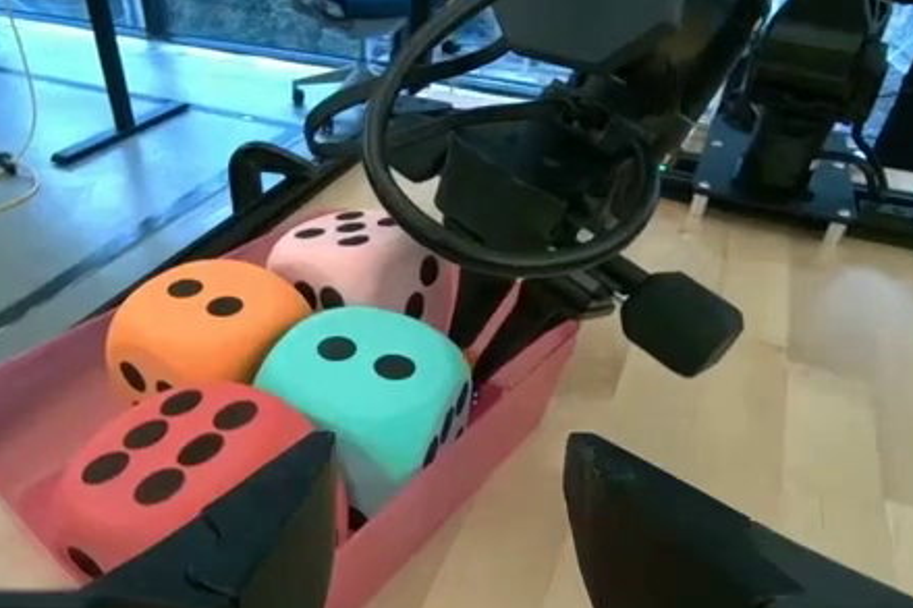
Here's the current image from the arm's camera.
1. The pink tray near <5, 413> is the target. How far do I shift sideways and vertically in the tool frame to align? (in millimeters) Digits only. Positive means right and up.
(-194, -85)
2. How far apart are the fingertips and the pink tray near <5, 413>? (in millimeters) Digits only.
288
